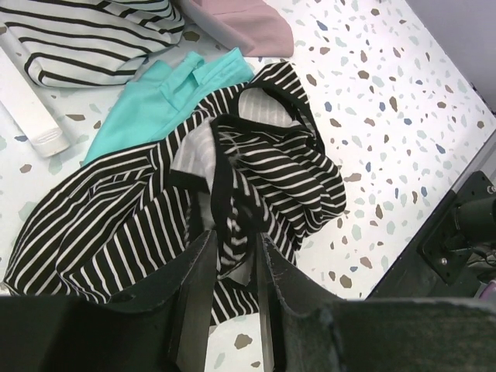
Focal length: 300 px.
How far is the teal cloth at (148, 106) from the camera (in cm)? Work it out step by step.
Actual span: about 19.5 cm
Edges: (91, 145), (237, 48)
Span in the image = sqrt((237 - 91)^2 + (145 - 48)^2) = 175 px
Distance from the camera = focal length * actual span / span in the image = 300 * 19.5 / 175 = 33.4 cm
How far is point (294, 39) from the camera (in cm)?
44.4
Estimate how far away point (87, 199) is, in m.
0.284
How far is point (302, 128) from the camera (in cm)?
29.1
